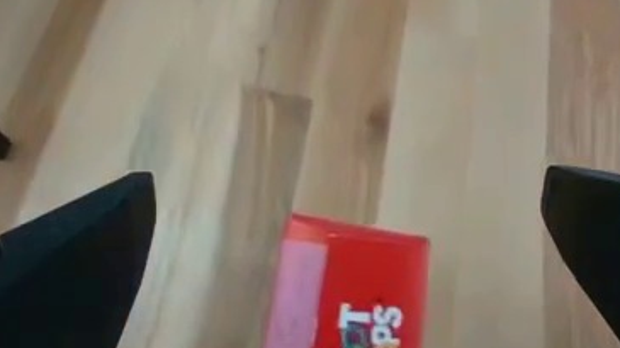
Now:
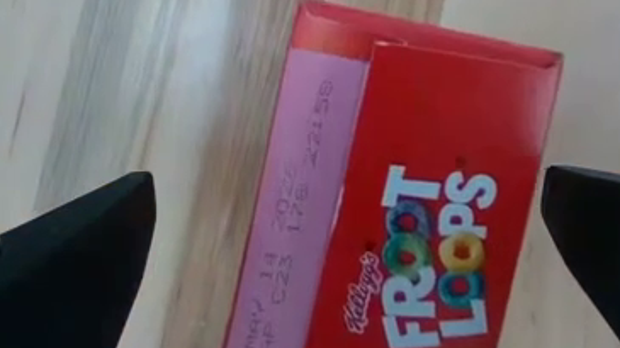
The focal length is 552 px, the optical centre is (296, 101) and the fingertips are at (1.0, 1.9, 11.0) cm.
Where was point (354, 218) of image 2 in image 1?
[323, 336]
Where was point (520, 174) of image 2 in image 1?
[414, 306]
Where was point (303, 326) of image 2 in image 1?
out of view
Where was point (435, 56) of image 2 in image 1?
[361, 241]
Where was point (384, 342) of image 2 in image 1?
out of view
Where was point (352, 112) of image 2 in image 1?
[319, 273]
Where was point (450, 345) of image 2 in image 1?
out of view
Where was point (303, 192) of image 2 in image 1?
[294, 323]
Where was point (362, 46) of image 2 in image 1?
[322, 237]
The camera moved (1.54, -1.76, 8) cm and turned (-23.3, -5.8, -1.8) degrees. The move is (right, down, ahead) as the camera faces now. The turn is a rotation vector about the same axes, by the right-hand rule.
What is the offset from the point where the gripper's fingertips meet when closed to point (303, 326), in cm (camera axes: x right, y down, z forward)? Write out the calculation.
In image 1: out of view, so can't triangulate
Estimated depth ≈ 10.9 cm
Right of the camera = (x − centre x) × depth / focal length = (303 − 296) × 10.9 / 552 = 0.1 cm
Down from the camera = (y − centre y) × depth / focal length = (326 − 101) × 10.9 / 552 = 4.4 cm
From the fingertips = (right, down, depth) − fingertips = (0.1, 4.4, 10.9) − (1.0, 1.9, 11.0) = (-0.9, 2.5, -0.1) cm
Between the fingers? no
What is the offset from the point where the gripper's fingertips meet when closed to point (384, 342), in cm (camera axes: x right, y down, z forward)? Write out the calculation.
In image 1: out of view, so can't triangulate
Estimated depth ≈ 11.0 cm
Right of the camera = (x − centre x) × depth / focal length = (384 − 296) × 11.0 / 552 = 1.8 cm
Down from the camera = (y − centre y) × depth / focal length = (342 − 101) × 11.0 / 552 = 4.8 cm
From the fingertips = (right, down, depth) − fingertips = (1.8, 4.8, 11.0) − (1.0, 1.9, 11.0) = (0.8, 2.9, 0.0) cm
Between the fingers? no
